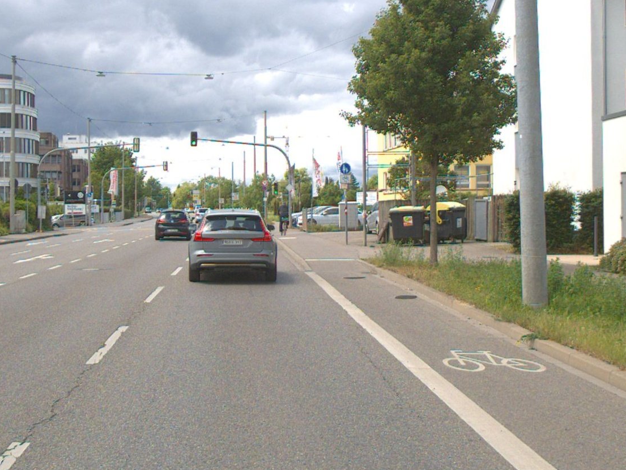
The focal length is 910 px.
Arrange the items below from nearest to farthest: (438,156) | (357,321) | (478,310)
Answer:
(357,321)
(478,310)
(438,156)

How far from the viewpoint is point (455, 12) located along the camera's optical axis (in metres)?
21.2

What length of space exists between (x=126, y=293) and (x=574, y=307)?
763cm

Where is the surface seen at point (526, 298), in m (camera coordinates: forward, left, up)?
(13.00, -2.96, -0.84)

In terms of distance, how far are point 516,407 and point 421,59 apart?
14.4m

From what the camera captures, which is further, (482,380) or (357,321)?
(357,321)

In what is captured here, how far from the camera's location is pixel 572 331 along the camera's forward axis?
10.2 meters

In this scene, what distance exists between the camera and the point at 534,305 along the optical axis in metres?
12.7

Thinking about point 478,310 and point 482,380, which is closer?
point 482,380

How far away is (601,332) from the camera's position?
31.2ft

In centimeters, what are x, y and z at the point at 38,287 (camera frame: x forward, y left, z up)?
(1711, 520, -94)

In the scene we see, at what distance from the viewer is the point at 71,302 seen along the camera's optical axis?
14383mm

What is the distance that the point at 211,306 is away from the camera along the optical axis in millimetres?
14153

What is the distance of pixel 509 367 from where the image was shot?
29.6ft

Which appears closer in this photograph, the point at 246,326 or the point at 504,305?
the point at 246,326

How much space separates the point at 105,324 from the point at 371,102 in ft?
39.9

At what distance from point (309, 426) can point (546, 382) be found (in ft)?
9.18

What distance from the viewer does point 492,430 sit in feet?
20.9

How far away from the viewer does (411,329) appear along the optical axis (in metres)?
11.6

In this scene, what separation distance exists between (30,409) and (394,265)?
1600 centimetres

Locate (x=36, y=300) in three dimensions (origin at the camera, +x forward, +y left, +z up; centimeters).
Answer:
(1451, 445, -101)

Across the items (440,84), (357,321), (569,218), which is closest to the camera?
(357,321)

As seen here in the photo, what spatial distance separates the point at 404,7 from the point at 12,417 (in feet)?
57.4
